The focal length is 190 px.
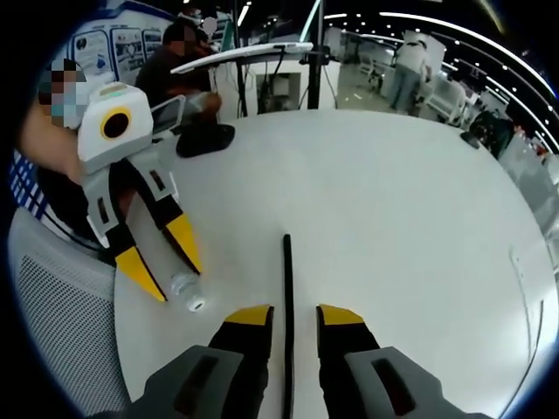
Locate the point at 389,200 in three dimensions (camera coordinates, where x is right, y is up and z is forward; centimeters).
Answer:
(12.4, 2.1, 19.9)

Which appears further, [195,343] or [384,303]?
[384,303]

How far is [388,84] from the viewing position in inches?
96.43

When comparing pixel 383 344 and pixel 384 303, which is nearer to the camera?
pixel 383 344

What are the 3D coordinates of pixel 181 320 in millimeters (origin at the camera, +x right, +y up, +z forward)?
(-90, -87, 119)

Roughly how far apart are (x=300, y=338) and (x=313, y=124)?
12.78 inches

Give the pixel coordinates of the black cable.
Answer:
(285,261)

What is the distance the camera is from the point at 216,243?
0.164 meters

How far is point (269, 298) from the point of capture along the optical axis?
13.7 centimetres

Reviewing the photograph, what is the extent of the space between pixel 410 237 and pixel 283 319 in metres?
0.154

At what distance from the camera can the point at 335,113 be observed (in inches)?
13.61

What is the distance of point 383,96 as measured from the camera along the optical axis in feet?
9.283

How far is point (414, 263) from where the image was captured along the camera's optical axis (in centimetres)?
15.1

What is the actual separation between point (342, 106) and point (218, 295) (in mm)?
2803

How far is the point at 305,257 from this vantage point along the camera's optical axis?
0.519ft

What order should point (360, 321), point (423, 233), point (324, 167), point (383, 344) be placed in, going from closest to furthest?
point (360, 321) → point (383, 344) → point (423, 233) → point (324, 167)

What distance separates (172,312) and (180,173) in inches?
7.39

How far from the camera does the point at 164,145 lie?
0.926 feet
